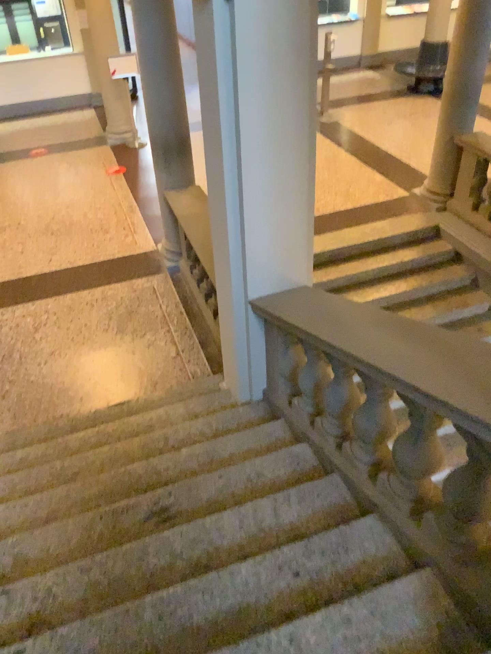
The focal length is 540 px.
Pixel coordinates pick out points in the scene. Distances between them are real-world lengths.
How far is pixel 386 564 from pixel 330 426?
80 cm

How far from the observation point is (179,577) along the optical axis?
2.13 metres

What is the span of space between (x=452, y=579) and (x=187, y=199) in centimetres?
390

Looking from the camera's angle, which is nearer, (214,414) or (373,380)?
(373,380)

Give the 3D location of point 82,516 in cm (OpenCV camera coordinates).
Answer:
(-80, 97, 268)

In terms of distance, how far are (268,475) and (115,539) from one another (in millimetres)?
805

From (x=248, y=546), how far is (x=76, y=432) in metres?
1.93

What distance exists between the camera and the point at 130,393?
14.1 feet

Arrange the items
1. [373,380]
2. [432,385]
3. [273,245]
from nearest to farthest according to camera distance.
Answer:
1. [432,385]
2. [373,380]
3. [273,245]

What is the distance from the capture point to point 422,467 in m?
1.89

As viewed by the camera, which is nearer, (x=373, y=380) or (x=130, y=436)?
(x=373, y=380)

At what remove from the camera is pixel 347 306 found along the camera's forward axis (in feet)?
8.42

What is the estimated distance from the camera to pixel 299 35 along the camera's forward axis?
2.34 metres

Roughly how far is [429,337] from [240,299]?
1.33 meters

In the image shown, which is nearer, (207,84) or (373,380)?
(373,380)

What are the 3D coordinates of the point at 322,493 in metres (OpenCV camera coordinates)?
(0.36, 0.80, 2.50)

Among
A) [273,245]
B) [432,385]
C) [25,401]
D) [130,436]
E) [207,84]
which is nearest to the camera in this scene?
[432,385]

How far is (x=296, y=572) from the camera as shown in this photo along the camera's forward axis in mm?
2002

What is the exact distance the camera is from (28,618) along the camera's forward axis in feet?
6.72

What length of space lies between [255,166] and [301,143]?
246mm

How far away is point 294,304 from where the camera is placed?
2.71 m

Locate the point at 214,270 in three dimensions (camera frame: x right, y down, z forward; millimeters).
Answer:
(-190, -316, 3475)

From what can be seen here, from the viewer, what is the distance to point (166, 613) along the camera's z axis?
1.93 metres
